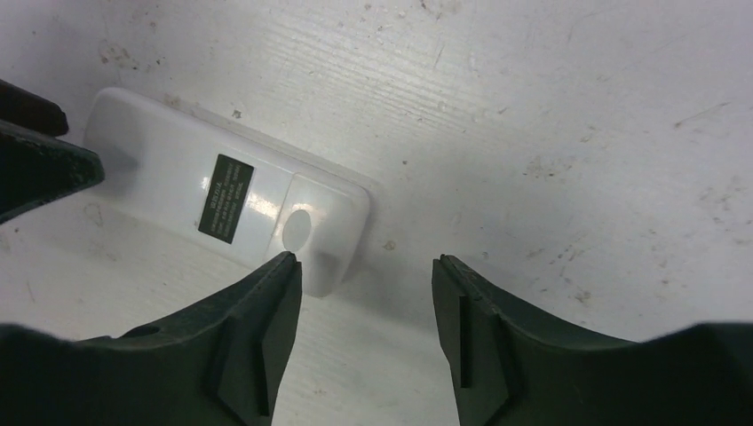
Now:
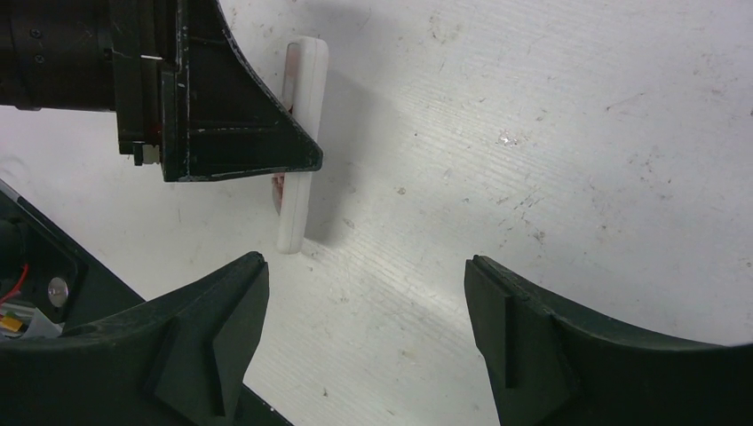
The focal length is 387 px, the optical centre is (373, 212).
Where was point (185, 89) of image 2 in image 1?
moved
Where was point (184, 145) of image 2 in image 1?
moved
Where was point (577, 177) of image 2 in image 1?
[634, 219]
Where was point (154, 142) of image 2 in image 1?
moved
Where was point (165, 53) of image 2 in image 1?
out of view
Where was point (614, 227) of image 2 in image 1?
[678, 282]
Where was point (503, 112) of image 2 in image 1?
[534, 129]
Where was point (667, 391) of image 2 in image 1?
on the gripper
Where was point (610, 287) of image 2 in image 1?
hidden
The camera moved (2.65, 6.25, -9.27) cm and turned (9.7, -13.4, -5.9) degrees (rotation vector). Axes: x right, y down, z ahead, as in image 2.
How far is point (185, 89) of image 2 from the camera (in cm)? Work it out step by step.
Same point in image 1: it moved, so can't triangulate
Depth ~ 16.2 cm
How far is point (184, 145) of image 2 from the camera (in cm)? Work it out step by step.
Same point in image 1: it moved, so can't triangulate
Depth ~ 17.1 cm
